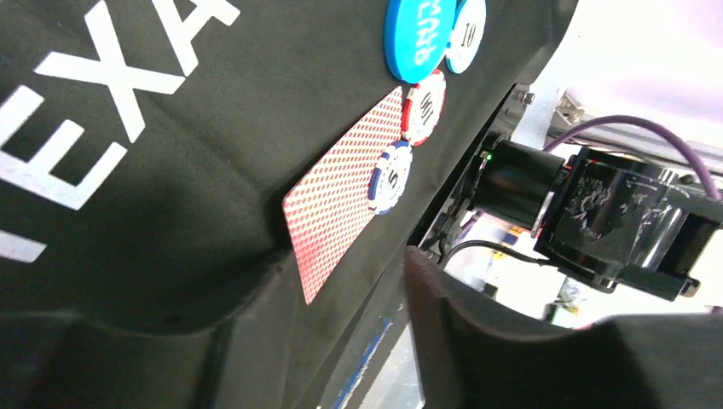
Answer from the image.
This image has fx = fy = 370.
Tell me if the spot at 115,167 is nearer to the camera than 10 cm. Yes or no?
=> Yes
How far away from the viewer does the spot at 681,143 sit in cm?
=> 27.7 cm
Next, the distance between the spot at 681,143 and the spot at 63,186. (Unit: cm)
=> 37.1 cm
